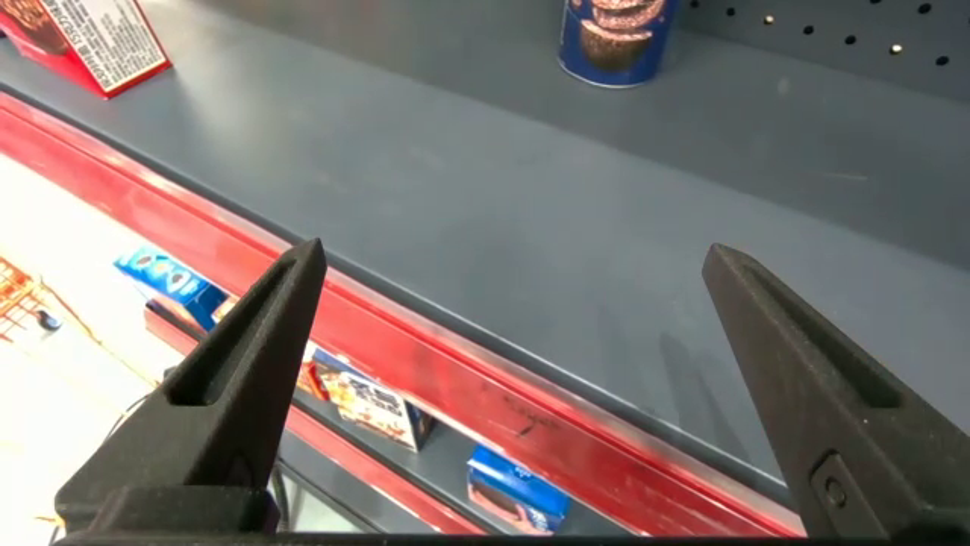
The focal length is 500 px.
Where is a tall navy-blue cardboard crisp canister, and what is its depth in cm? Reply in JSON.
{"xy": [614, 29], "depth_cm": 28.5}
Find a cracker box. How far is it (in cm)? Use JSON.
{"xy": [510, 492], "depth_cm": 44.7}
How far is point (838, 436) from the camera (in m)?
0.08
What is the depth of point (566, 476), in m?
0.20
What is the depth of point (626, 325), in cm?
20.4
